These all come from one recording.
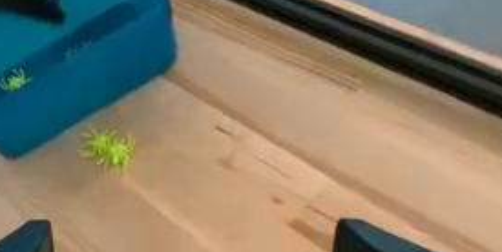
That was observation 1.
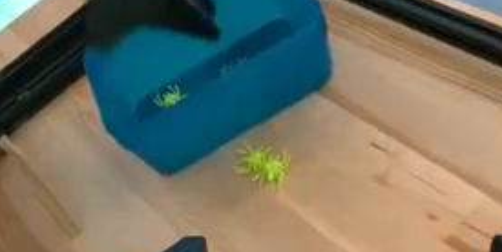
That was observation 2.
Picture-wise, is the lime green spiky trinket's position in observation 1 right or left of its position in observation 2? Left.
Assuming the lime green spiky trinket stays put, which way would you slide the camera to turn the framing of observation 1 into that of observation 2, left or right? Left.
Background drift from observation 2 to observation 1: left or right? Left.
